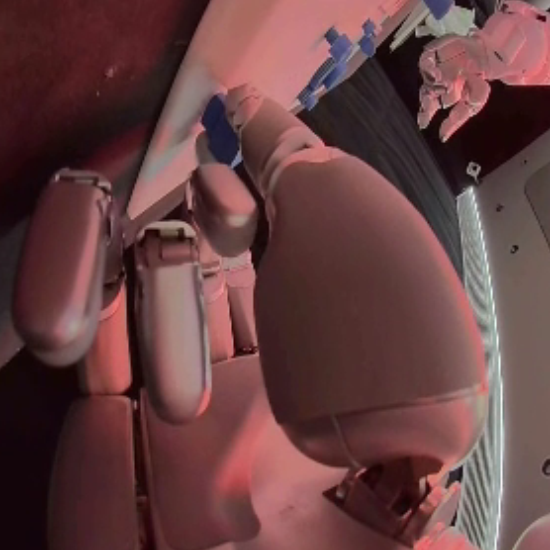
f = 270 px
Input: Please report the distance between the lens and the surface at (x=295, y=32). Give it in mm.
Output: 89
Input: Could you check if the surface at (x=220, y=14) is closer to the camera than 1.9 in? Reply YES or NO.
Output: NO
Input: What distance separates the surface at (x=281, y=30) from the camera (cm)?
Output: 7.9
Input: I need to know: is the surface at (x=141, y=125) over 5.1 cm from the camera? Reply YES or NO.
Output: YES
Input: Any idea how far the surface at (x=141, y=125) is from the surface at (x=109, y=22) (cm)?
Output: 5.5
